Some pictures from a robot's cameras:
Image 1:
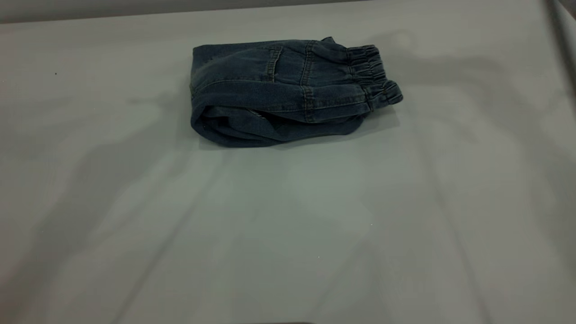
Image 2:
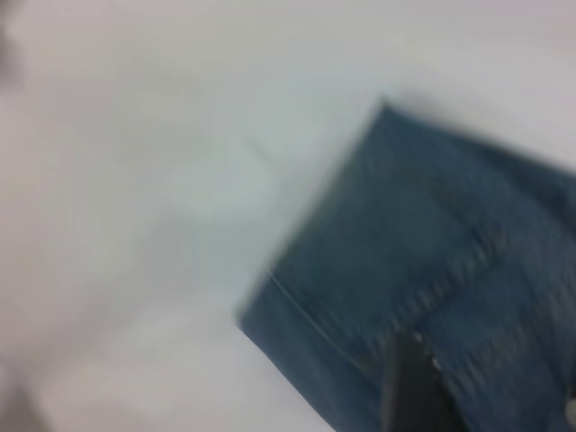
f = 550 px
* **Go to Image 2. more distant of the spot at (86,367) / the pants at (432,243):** the spot at (86,367)
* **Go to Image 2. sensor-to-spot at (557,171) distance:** 35.1 centimetres
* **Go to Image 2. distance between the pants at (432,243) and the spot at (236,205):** 17.2 centimetres
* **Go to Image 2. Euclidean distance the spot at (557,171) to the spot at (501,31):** 11.5 centimetres
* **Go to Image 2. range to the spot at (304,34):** 48.1 centimetres
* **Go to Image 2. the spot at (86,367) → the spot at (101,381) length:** 2.4 centimetres
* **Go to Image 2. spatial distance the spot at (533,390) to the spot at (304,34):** 33.1 centimetres
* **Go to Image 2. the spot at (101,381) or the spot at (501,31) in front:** the spot at (501,31)
